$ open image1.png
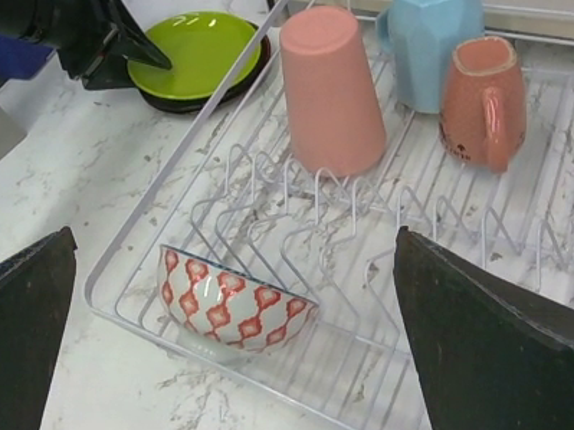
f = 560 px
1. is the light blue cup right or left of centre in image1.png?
Right
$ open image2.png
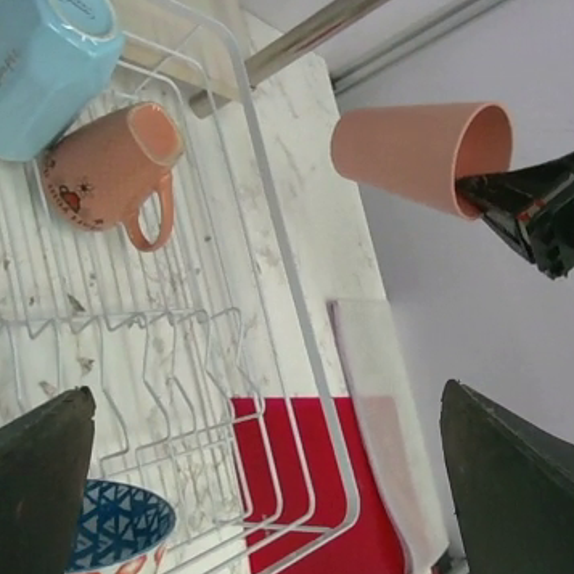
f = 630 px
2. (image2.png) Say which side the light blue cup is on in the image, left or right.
Left
